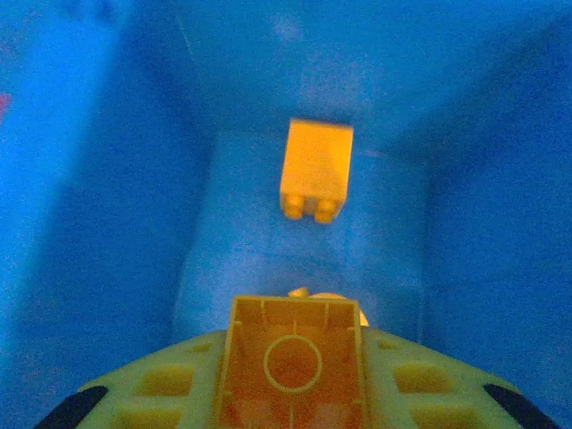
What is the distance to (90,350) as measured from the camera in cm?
10.9

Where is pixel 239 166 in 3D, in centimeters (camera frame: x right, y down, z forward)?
(-2.7, -2.9, 20.1)

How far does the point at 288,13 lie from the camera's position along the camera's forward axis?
0.406 ft

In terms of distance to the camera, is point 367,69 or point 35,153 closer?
point 35,153

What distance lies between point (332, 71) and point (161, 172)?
8.3cm

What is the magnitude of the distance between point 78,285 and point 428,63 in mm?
146

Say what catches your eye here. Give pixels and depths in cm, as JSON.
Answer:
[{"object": "yellow-orange brick", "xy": [295, 366], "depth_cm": 8.9}]

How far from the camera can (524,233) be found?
11.0 cm

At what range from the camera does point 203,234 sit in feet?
0.626

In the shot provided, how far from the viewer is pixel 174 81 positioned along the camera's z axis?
0.137 metres

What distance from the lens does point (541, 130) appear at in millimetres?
108

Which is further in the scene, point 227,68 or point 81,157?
point 227,68

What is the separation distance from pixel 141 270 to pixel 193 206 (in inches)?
2.14

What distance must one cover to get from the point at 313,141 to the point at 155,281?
0.321 ft

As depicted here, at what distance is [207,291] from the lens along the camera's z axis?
0.183 metres

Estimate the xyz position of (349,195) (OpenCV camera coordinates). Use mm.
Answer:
(35, -13, 197)

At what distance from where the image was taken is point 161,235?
149 mm

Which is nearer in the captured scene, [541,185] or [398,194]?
[541,185]
